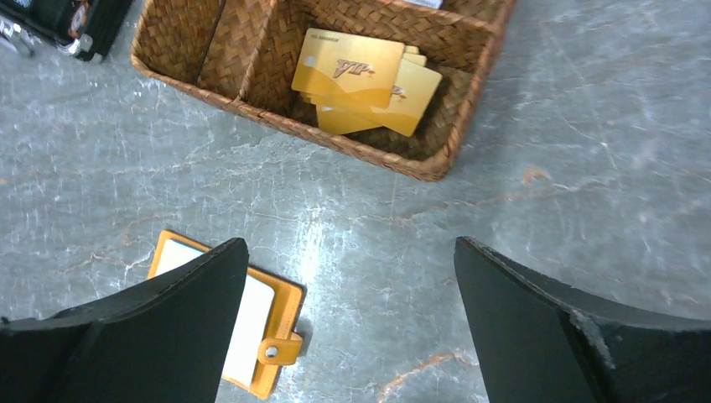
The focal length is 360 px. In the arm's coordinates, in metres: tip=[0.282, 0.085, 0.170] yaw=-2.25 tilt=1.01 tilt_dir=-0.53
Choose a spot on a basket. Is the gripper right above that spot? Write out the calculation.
Basket: pixel (218, 46)
Going straight down, the gripper lands at: (396, 243)
Error right in the image ≈ -0.168 m
Error up in the image ≈ 0.189 m
Image right, in the arm's axes = (cos(yaw), sin(yaw)) = (cos(-2.25), sin(-2.25)) = (-0.628, -0.778)
Image up, in the arm's axes = (-sin(yaw), cos(yaw)) = (0.778, -0.628)
Move = error right × image right + error up × image up = -0.168 × (-0.628, -0.778) + 0.189 × (0.778, -0.628) = (0.253, 0.012) m
Target = tip + move = (0.282, 0.085) + (0.253, 0.012) = (0.535, 0.097) m
Distance to move = √(0.253² + 0.012²) = 0.253 m
Lined up (within 0.02 m)? 0.253 ≥ 0.02, so no
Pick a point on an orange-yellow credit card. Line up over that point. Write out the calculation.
Orange-yellow credit card: pixel (349, 63)
Going straight down, the gripper lands at: (396, 243)
Error right in the image ≈ -0.032 m
Error up in the image ≈ 0.145 m
Image right, in the arm's axes = (cos(yaw), sin(yaw)) = (cos(-2.25), sin(-2.25)) = (-0.628, -0.778)
Image up, in the arm's axes = (-sin(yaw), cos(yaw)) = (0.778, -0.628)
Move = error right × image right + error up × image up = -0.032 × (-0.628, -0.778) + 0.145 × (0.778, -0.628) = (0.133, -0.066) m
Target = tip + move = (0.282, 0.085) + (0.133, -0.066) = (0.415, 0.019) m
Distance to move = √(0.133² + (-0.066)²) = 0.148 m
Lined up before the move (within 0.02 m)? 0.148 ≥ 0.02, so no
